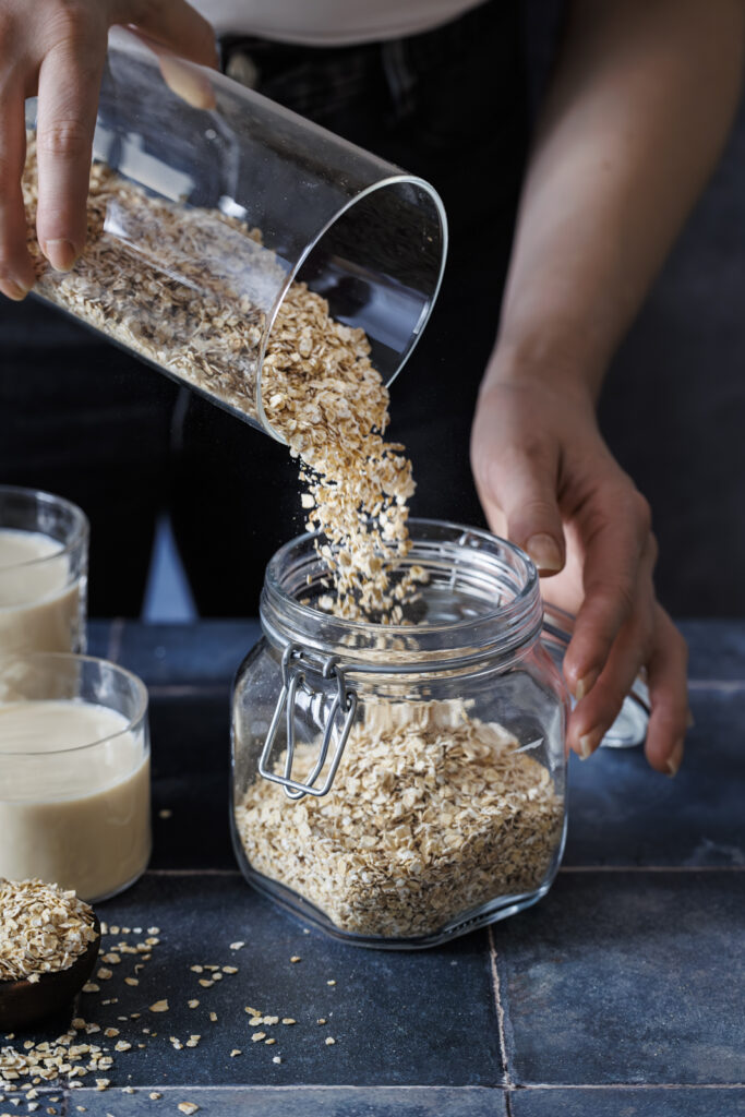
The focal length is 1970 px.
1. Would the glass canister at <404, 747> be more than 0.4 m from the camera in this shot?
yes
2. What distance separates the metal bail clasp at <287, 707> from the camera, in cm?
The depth is 66.1 cm.
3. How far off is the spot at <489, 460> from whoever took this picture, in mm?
I'd say 742 mm.
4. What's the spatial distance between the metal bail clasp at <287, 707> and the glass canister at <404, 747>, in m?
I get 0.041 m.
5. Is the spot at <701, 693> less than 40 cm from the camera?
no
